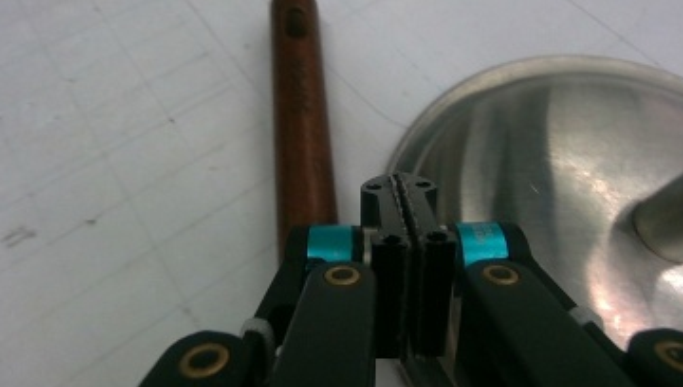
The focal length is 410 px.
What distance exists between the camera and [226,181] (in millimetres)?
127

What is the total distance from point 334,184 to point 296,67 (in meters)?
0.04

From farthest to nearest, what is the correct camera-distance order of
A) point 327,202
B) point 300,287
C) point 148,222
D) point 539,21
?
1. point 539,21
2. point 148,222
3. point 327,202
4. point 300,287

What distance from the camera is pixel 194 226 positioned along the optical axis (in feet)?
0.39

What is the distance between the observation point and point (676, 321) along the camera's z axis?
103mm

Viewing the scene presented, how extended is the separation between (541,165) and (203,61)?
0.389 feet

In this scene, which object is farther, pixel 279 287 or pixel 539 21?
pixel 539 21

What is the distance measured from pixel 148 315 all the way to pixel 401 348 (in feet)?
0.23

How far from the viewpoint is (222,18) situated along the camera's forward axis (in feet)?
0.52

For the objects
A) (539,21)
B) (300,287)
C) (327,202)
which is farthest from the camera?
(539,21)

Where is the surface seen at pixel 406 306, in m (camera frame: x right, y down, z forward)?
(0.012, 0.021, 0.078)

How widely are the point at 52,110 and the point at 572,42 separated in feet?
0.61

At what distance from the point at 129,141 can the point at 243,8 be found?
0.07 meters

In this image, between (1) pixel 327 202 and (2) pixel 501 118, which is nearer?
(1) pixel 327 202

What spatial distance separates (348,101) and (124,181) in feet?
0.25

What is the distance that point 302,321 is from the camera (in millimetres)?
57

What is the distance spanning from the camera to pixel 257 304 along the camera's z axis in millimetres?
110

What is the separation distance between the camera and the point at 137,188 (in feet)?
0.41

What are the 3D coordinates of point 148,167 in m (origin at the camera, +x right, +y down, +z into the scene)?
(-0.060, -0.008, 0.130)

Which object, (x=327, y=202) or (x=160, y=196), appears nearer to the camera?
(x=327, y=202)

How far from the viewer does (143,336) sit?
107mm

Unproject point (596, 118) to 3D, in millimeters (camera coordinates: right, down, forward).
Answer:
(80, -23, 126)

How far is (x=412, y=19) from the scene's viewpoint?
0.512 ft
